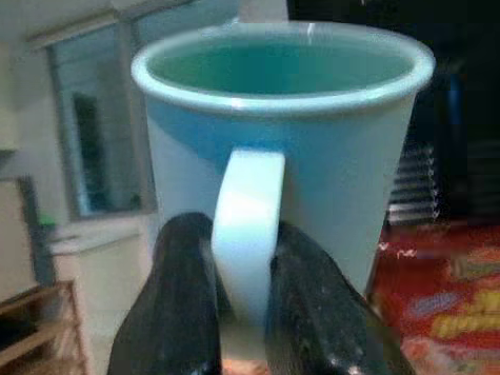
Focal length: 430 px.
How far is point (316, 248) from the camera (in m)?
0.077
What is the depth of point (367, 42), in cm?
13.3
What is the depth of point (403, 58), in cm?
11.9
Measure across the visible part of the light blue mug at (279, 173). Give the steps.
True size ≈ 6.5 cm
Edge pixels: (158, 197), (400, 150)
Size in the image = √((400 − 158)² + (197 − 150)²) = 247 px
